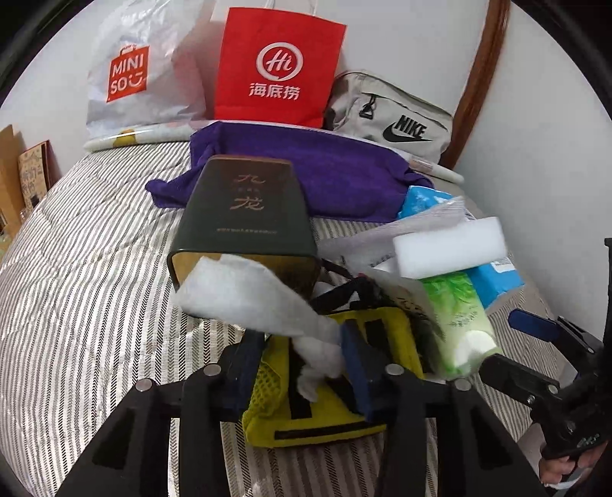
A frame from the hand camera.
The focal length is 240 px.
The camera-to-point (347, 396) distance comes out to 10.9 centimetres.
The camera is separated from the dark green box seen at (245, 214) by 12.3 centimetres.
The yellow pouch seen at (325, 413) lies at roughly 10.3 centimetres from the camera.
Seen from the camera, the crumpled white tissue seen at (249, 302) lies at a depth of 9.3 centimetres.
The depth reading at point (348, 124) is 43.2 centimetres.
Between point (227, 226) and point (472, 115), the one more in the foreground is point (227, 226).
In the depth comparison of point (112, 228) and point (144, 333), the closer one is point (144, 333).
